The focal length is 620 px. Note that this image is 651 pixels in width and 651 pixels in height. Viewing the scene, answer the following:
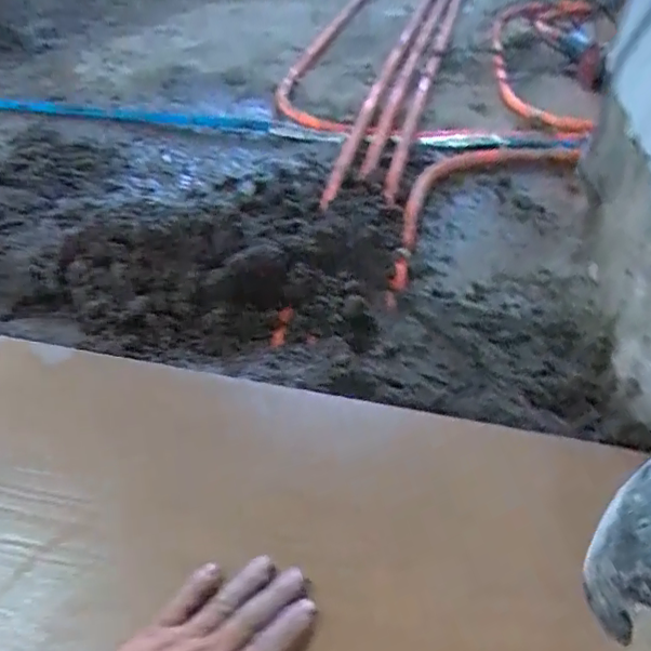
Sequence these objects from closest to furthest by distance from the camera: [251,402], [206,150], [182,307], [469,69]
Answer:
1. [251,402]
2. [182,307]
3. [206,150]
4. [469,69]

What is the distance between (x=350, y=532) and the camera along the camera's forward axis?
18.51 inches

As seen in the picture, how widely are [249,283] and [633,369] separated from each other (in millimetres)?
424

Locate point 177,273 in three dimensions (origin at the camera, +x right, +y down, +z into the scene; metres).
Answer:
(-0.174, -0.062, 0.727)

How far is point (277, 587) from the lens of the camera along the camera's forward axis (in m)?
0.426

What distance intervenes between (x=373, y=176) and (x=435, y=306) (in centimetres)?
32.0

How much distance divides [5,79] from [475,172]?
3.409 feet

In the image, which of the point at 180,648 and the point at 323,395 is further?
the point at 323,395

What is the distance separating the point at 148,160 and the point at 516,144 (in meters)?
0.643

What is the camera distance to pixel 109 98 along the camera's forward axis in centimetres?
115.5

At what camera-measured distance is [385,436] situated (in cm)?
52.9

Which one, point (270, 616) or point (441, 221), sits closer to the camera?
point (270, 616)

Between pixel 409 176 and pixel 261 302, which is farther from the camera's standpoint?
pixel 409 176

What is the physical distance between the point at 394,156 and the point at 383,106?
0.208 m

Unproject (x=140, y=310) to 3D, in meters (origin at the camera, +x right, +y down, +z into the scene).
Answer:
(-0.209, -0.016, 0.696)

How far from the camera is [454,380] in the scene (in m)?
0.670

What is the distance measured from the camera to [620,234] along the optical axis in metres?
0.631

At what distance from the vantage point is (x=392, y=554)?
1.504 feet

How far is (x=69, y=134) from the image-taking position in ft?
3.540

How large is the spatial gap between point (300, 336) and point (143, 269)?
0.203 m

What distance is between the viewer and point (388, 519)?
477mm

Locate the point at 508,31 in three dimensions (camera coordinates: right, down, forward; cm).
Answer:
(46.8, -74.9, 157.4)

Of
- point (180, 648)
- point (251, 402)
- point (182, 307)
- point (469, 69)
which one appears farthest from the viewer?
point (469, 69)
